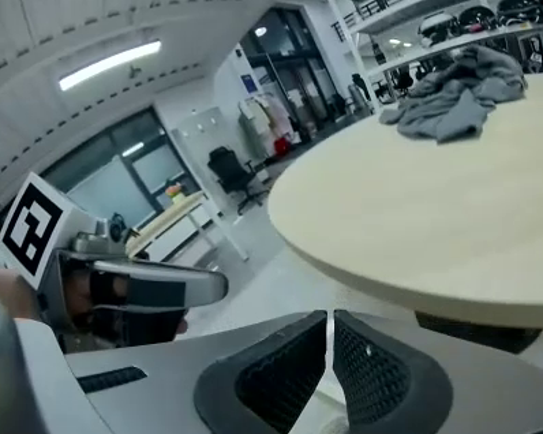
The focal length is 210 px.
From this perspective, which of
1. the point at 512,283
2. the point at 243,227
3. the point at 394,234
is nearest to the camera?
the point at 512,283

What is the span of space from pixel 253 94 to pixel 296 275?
4630 mm

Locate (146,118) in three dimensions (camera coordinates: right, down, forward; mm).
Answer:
(-2568, -1907, 3793)

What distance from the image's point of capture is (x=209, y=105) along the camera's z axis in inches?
162.49

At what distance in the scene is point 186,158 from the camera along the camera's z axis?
4074 mm

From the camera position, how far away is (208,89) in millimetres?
4075

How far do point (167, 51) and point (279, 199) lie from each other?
3971 millimetres

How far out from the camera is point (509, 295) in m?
0.050

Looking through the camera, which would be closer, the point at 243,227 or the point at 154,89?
the point at 243,227

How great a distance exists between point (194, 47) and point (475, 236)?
4.428 metres

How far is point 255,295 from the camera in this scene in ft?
4.968

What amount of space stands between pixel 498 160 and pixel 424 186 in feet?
0.275

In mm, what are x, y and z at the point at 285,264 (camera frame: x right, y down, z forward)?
(107, 376, 1630)

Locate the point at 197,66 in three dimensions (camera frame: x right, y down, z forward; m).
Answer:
(-1.690, -3.055, 3.771)

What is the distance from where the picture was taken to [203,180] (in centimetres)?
397.4

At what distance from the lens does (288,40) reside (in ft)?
16.762

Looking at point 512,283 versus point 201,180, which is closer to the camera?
point 512,283

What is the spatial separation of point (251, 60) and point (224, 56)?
1.588m

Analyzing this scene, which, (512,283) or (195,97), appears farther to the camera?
(195,97)

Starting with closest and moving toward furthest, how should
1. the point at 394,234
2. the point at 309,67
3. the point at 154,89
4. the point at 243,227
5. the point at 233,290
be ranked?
the point at 394,234 < the point at 233,290 < the point at 243,227 < the point at 154,89 < the point at 309,67

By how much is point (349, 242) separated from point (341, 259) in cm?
1.9

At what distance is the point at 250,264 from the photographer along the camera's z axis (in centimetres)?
198.1

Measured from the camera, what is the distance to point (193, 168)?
4019mm
